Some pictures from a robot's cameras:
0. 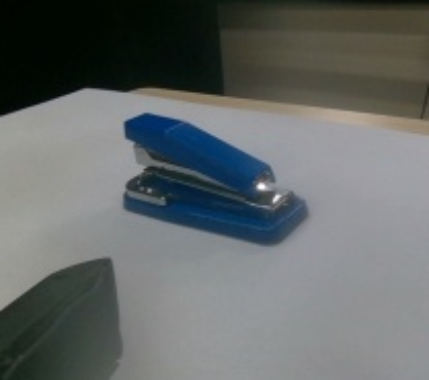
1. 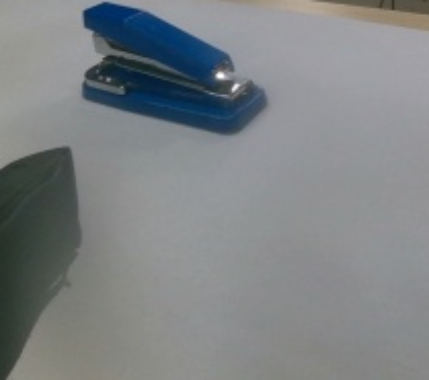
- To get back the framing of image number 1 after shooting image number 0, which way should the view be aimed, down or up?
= down
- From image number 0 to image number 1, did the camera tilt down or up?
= down
